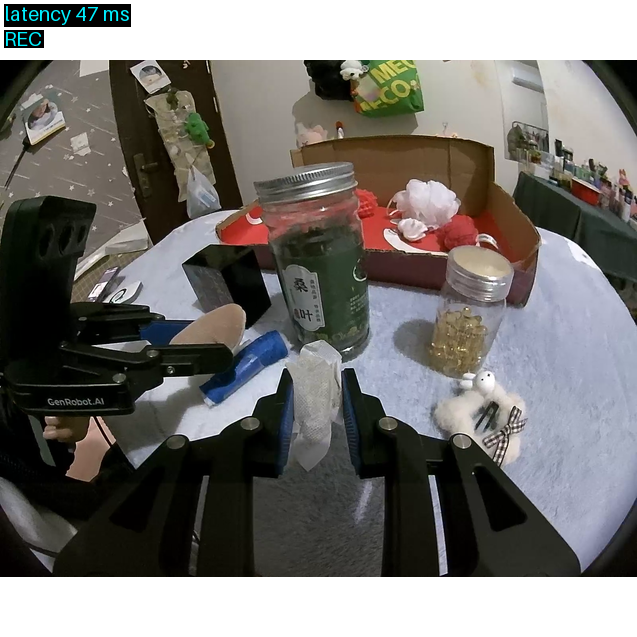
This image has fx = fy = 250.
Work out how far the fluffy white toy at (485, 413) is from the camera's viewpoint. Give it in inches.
Approximately 4 inches.

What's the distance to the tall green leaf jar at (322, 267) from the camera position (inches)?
5 inches.

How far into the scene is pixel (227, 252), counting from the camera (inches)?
Approximately 8 inches.

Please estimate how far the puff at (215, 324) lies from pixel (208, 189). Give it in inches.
Somewhere around 55 inches.

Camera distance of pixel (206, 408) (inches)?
Around 6 inches.

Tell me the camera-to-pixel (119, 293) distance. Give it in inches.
Looks like 13 inches.

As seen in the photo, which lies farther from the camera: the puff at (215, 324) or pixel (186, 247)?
Pixel (186, 247), it's more distant.

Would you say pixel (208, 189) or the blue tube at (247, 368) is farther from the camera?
Pixel (208, 189) is further away.

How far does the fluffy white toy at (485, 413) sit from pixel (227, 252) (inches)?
The distance is about 9 inches.

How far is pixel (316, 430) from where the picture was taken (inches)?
Around 4 inches.

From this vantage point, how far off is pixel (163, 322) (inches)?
6 inches or so.

